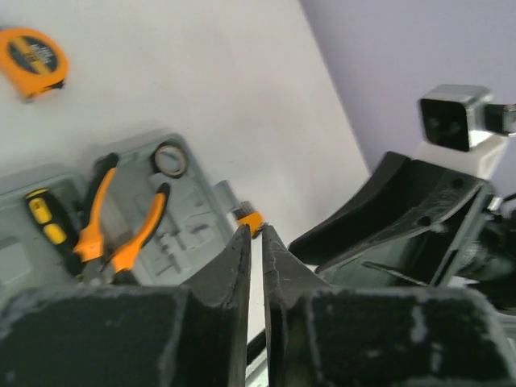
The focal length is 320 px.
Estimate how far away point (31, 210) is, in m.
0.267
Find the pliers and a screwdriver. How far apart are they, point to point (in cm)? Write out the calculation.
Pliers: pixel (89, 247), depth ≈ 27.0 cm
Screwdriver: pixel (49, 215), depth ≈ 27.0 cm
Offset in the image plane ≈ 4.4 cm
Depth offset = 27.0 - 27.0 = 0.0 cm
Total distance = √(offset in the image plane² + depth offset²) = √(4.4² + 0.0²) = 4.4 cm
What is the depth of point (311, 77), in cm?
67.9
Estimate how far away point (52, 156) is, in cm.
30.7
